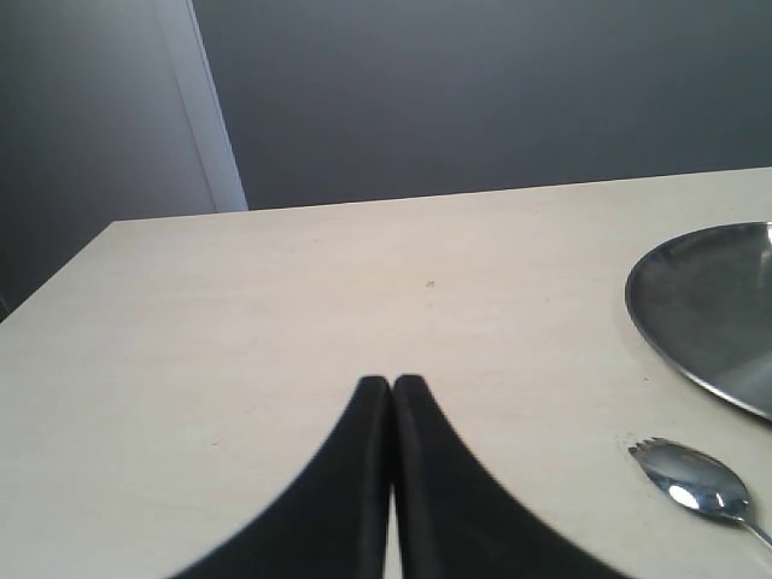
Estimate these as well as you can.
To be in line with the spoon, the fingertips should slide 16 centimeters right.
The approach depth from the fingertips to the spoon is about 16 centimeters.
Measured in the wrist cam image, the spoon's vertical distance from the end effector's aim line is 15 centimeters down.
